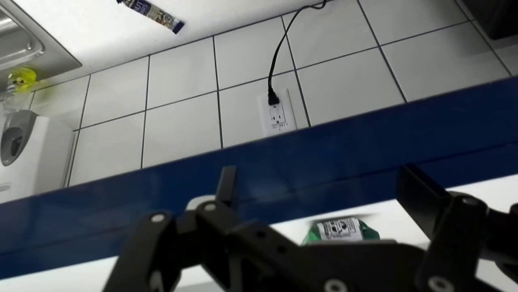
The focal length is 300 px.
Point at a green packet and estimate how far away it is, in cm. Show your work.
Position in the image: (348, 229)
Edges: (308, 232), (371, 227)
Apparent span = √((371 - 308)² + (232 - 227)²) = 63 px
True span ≈ 4.7 cm
Depth = focal length · true span / apparent span = 300 · 4.7 / 63 = 22.4 cm
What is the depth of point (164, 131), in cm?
73.5
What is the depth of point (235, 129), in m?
0.69
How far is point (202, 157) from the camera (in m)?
0.26
